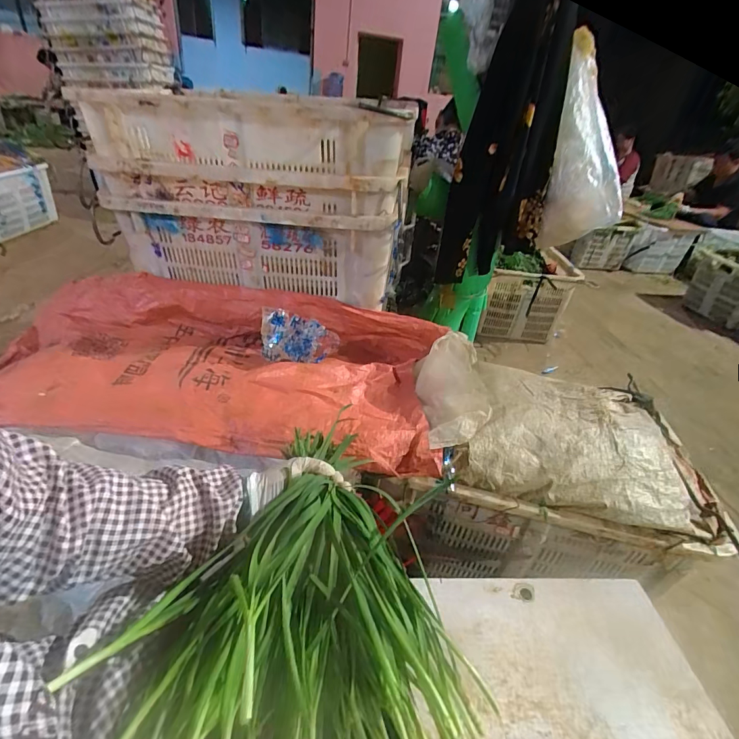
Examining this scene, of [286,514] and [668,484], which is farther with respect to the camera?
[668,484]

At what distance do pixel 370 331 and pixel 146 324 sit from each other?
1.713ft

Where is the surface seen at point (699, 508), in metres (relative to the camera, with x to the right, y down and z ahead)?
(0.601, 0.253, 0.736)

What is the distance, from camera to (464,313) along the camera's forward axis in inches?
53.18

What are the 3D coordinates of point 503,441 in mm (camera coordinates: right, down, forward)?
(252, 136, 764)

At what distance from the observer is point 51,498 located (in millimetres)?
356

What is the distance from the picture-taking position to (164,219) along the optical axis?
2.836ft

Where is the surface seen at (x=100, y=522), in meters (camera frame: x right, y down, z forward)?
(-0.251, 0.143, 0.379)

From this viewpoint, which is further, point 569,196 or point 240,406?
point 569,196

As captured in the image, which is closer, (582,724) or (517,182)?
(582,724)

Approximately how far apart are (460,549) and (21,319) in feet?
6.79

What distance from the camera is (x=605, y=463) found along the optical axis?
29.49 inches

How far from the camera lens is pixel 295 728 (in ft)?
1.11

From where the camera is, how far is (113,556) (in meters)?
0.38

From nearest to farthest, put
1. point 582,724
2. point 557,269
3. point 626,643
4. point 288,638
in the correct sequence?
point 288,638, point 582,724, point 626,643, point 557,269

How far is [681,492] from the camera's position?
0.74 metres

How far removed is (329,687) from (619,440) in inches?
27.31

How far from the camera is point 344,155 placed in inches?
30.95

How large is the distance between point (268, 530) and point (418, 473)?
319mm

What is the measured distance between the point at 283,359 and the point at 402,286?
839mm

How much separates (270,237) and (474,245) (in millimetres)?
604

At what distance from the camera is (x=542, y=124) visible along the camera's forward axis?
1.03 meters

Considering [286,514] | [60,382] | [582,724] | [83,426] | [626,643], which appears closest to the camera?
[286,514]
